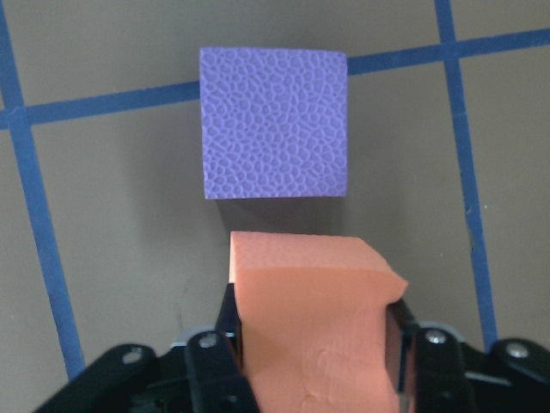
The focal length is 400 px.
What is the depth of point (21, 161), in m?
0.207
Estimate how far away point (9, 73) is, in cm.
20.4
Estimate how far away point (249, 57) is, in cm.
16.0
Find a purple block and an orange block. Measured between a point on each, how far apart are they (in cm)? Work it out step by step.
Purple block: pixel (272, 122), depth ~ 16.2 cm
Orange block: pixel (314, 318), depth ~ 12.6 cm
Difference across the image ~ 7.0 cm
Depth difference = 16.2 - 12.6 = 3.6 cm
Total distance = sqrt(difference across the image**2 + depth difference**2) = sqrt(7.0**2 + 3.6**2) = 7.9 cm
